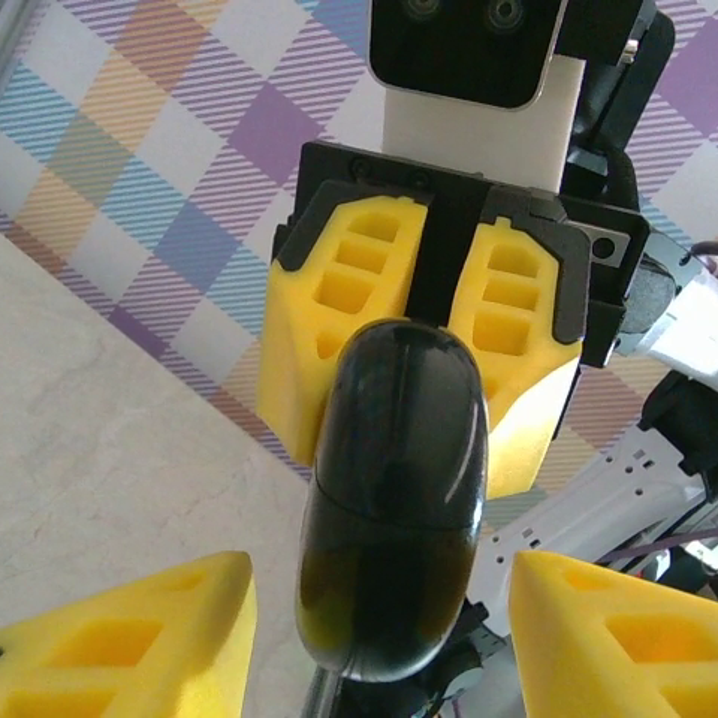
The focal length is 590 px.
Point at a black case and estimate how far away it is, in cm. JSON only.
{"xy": [394, 479], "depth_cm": 6.2}
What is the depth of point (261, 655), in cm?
47.6
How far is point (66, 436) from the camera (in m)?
0.522
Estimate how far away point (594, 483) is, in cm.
44.6
